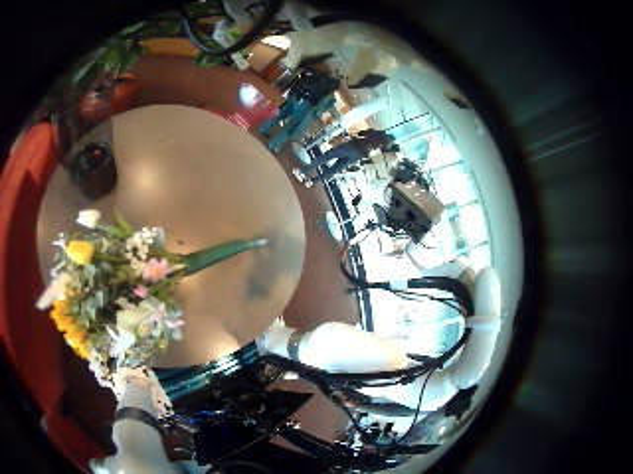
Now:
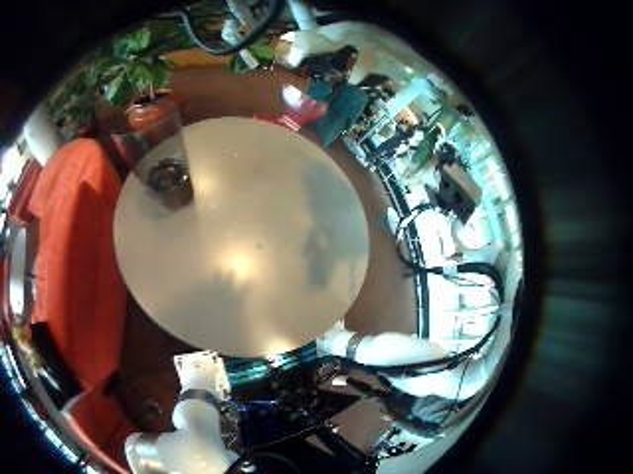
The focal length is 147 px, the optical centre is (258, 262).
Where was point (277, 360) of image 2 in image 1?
[217, 366]
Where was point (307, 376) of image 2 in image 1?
[252, 378]
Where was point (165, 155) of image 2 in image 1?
[96, 138]
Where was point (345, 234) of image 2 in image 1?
[280, 232]
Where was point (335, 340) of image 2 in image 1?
[275, 338]
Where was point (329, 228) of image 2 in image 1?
[264, 225]
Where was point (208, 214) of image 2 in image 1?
[132, 206]
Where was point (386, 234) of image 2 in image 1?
[324, 236]
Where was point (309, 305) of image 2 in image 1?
[243, 305]
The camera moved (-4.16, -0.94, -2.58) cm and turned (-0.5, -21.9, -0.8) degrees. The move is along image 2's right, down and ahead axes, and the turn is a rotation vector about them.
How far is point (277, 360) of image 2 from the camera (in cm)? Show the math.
Same point in image 1: (217, 366)
Lens distortion: too large to triangulate
Depth: about 42.6 cm
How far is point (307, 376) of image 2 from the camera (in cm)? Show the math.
Same point in image 1: (252, 378)
Lens distortion: too large to triangulate
Depth: about 43.4 cm
